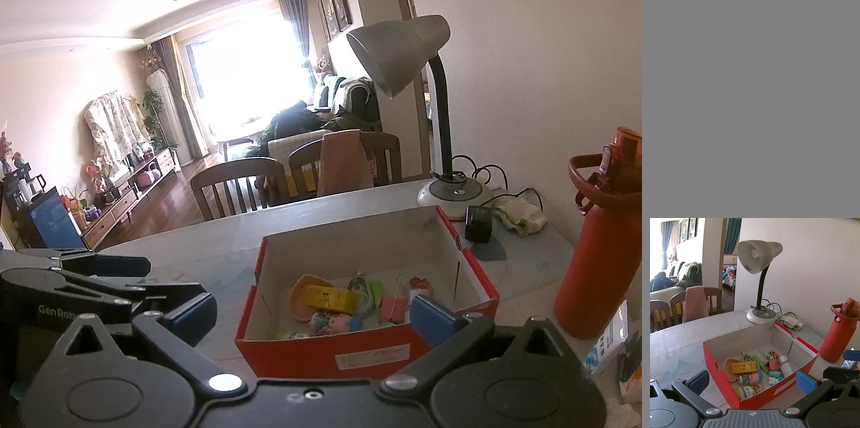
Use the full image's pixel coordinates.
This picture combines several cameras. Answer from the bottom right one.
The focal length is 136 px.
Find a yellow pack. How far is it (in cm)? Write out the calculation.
Pixel: (743, 367)
Edge pixels: (731, 369), (756, 366)
Apparent size = √((756 - 731)² + (369 - 366)²) = 25 px
True size ≈ 7.4 cm
Depth = focal length × true size / apparent size = 136 × 7.4 / 25 = 40.3 cm
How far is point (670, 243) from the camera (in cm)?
299.7
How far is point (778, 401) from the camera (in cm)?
34.9
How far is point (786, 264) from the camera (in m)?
0.717
